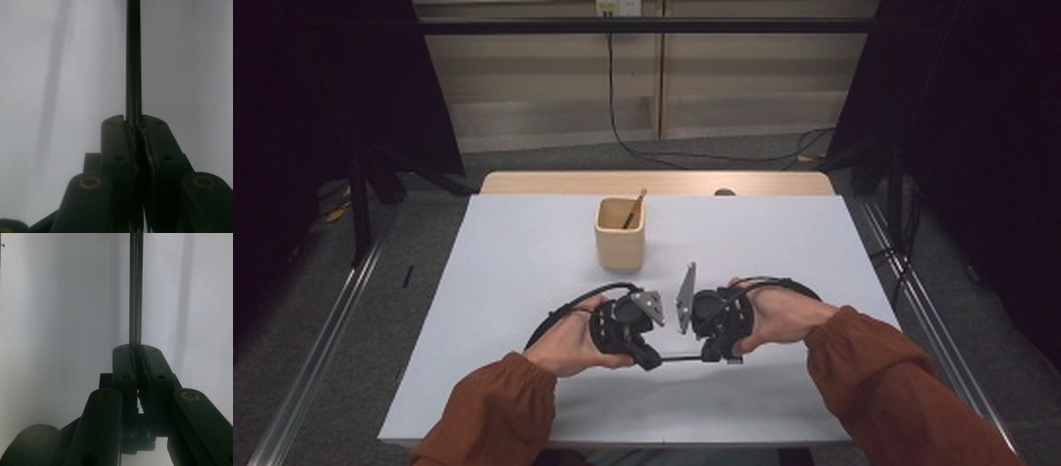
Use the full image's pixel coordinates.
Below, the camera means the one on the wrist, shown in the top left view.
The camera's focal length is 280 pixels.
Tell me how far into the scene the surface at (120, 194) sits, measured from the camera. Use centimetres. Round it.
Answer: 8 centimetres
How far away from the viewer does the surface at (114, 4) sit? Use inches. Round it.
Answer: 7 inches
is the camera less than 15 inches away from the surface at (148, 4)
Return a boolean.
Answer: true
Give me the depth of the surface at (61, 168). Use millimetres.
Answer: 144 millimetres
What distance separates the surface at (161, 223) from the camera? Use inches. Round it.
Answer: 3 inches
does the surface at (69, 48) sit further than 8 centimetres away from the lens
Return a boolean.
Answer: true
